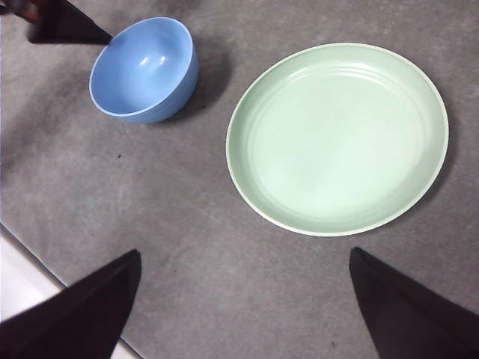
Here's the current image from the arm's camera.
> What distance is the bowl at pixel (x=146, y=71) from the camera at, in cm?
43.4
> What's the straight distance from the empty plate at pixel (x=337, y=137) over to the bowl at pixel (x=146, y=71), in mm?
259
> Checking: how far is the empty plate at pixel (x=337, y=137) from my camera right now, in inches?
13.1
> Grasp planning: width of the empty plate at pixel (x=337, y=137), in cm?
19.9
